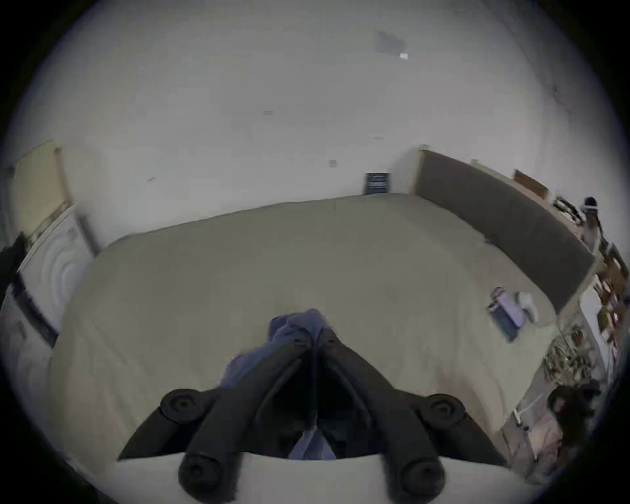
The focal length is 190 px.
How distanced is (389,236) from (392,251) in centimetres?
9.4

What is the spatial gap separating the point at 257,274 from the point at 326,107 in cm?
83.9

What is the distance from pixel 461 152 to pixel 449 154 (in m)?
0.185

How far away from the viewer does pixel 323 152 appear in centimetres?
88.3

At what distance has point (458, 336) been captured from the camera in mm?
341

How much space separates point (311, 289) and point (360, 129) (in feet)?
2.923

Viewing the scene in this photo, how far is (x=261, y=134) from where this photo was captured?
0.737 metres

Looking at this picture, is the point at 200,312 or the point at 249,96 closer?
the point at 200,312

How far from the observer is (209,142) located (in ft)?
2.220

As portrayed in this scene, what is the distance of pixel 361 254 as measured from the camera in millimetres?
588

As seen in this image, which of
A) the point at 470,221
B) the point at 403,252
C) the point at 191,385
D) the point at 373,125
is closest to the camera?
the point at 191,385

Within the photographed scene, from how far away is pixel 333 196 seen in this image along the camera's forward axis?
3.449ft

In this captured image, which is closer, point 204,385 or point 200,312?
point 204,385

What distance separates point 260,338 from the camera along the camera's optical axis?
356mm

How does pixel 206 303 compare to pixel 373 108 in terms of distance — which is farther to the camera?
pixel 373 108

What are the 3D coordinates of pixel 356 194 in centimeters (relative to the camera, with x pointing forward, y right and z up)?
(108.5, 24.8, 35.7)

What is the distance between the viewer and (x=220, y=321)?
38.1 centimetres

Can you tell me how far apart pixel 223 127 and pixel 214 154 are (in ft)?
0.450

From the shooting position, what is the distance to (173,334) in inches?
13.09

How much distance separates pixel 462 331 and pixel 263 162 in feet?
3.333

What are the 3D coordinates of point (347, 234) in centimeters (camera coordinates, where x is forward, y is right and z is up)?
(68.4, 11.8, 6.7)

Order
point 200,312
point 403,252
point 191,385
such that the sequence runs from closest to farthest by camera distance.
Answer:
point 191,385
point 200,312
point 403,252

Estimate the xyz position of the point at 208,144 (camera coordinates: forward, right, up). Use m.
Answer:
(0.680, -0.501, 0.506)
